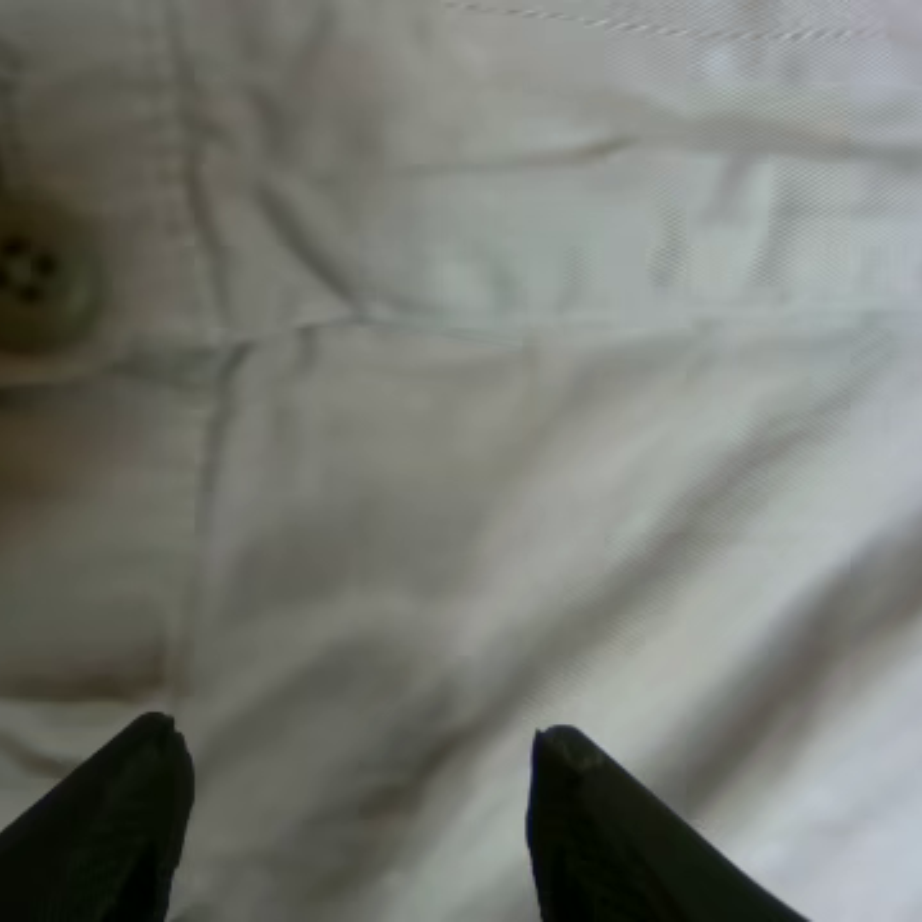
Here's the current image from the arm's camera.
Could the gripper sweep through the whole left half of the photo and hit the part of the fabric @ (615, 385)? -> no
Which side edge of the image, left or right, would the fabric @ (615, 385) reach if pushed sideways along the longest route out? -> left
